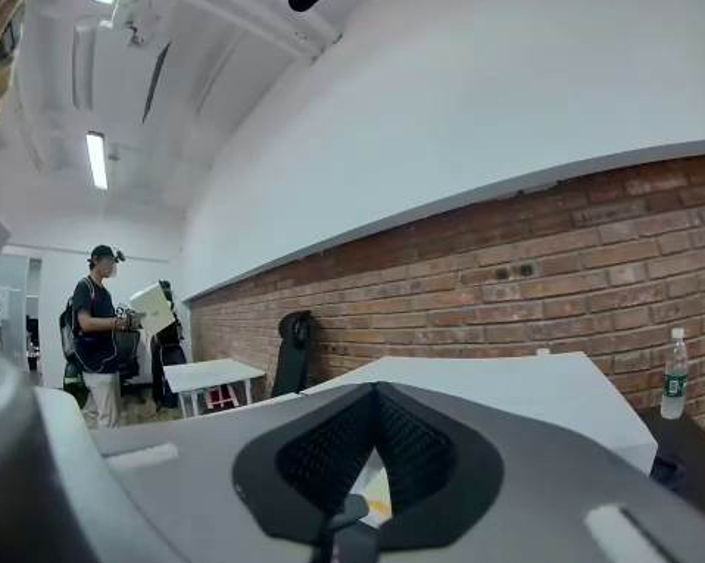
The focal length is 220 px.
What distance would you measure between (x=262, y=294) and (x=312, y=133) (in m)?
1.080

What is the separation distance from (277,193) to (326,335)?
82.8 centimetres

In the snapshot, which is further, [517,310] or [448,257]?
[448,257]

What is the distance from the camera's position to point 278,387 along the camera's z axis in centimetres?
106.1

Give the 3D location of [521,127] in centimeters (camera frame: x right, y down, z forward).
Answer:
(43.1, -40.5, 40.1)

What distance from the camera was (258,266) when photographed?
51.20 inches

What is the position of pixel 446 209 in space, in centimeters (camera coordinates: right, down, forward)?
(29.0, -22.5, 62.6)

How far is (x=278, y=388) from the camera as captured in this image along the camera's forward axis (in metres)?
1.052

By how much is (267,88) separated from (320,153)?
1495mm

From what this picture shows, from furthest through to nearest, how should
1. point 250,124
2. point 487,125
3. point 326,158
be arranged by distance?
point 250,124 > point 326,158 > point 487,125

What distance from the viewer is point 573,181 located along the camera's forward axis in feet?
1.342

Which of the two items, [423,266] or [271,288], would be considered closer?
[423,266]

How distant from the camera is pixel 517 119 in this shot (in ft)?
1.332

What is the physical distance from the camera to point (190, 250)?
297.6 cm

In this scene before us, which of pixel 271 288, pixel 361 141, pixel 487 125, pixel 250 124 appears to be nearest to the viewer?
pixel 487 125

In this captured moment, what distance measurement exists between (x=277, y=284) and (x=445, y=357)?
3.582 feet

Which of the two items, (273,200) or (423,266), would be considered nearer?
(423,266)

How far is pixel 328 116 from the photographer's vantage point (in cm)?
93.1

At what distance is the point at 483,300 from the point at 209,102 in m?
2.790

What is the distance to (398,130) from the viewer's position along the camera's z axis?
66.3cm

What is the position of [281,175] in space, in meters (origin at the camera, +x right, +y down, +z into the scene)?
(-0.414, -0.601, 1.177)

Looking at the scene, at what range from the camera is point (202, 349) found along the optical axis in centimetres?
285.9

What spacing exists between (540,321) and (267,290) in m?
1.491
